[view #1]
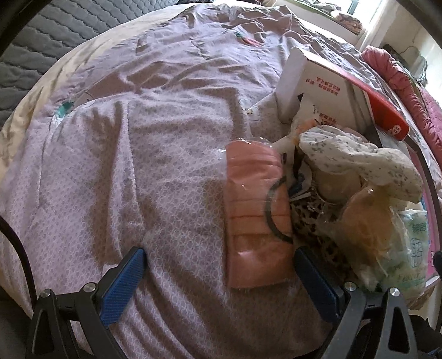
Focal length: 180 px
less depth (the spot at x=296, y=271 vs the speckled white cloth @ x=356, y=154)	The speckled white cloth @ x=356, y=154.
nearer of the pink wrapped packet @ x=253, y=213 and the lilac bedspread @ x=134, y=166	The pink wrapped packet.
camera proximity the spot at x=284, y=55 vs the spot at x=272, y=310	The spot at x=272, y=310.
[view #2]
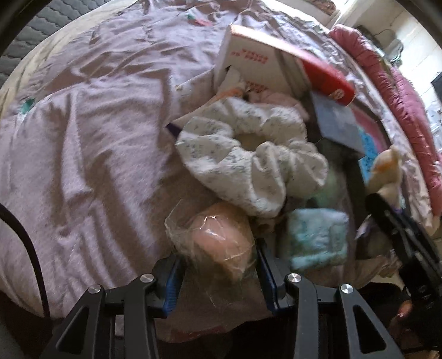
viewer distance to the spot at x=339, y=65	40.3 cm.
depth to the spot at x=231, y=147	10.8 cm.
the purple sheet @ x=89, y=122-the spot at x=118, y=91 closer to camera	The purple sheet @ x=89, y=122.
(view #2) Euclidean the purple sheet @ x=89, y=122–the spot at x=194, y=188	12.2 cm.
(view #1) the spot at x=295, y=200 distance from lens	12.9 cm.
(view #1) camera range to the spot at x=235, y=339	8.3 cm.
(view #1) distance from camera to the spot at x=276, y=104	19.8 cm.
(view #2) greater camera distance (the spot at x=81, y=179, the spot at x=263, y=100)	The spot at x=263, y=100.
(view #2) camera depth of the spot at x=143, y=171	13.4 cm.
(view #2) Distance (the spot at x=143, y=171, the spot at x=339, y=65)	62.6 cm.
